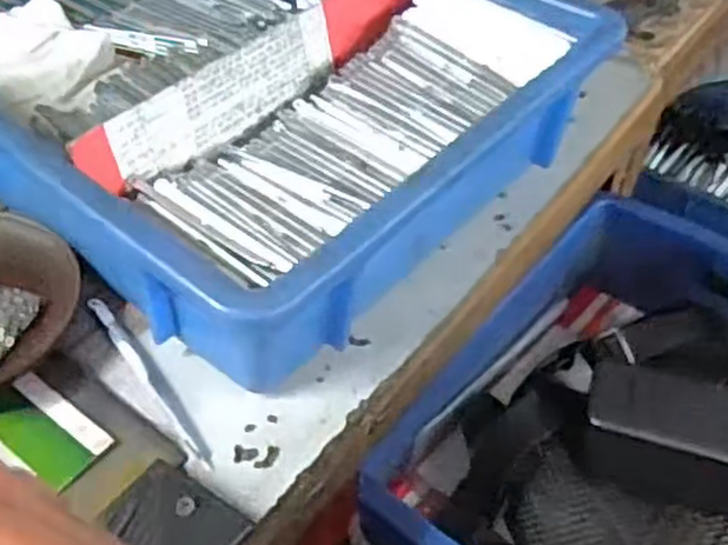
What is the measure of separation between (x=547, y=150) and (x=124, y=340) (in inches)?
9.69

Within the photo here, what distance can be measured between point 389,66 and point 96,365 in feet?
0.733

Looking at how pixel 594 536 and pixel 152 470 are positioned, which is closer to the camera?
pixel 152 470

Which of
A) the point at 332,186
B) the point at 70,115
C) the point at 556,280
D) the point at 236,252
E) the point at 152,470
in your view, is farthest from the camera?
the point at 556,280

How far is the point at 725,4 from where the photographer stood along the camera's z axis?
0.662 meters

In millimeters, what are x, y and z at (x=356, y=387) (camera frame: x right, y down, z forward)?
(-4, 51, 379)

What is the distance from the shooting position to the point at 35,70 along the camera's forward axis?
0.513m

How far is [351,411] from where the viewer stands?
14.59 inches

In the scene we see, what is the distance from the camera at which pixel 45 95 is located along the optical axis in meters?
0.496

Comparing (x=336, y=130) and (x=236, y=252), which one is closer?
(x=236, y=252)

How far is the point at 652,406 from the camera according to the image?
0.488 m

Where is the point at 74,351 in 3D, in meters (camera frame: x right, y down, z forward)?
(-0.132, 0.036, 0.382)

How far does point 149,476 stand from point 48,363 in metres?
0.083

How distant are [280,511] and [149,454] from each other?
0.190ft

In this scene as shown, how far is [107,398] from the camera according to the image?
1.205 feet

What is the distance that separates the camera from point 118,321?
0.392 meters

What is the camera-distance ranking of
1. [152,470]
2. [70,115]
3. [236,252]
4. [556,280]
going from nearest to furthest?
[152,470] → [236,252] → [70,115] → [556,280]

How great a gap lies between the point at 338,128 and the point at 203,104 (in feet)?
0.232

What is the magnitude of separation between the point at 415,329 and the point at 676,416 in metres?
0.174

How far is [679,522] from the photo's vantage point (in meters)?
0.491

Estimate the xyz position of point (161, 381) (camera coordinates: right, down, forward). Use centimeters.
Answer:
(-9.0, 4.8, 37.2)

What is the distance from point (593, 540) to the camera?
43.8 cm

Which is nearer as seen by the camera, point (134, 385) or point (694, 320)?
point (134, 385)
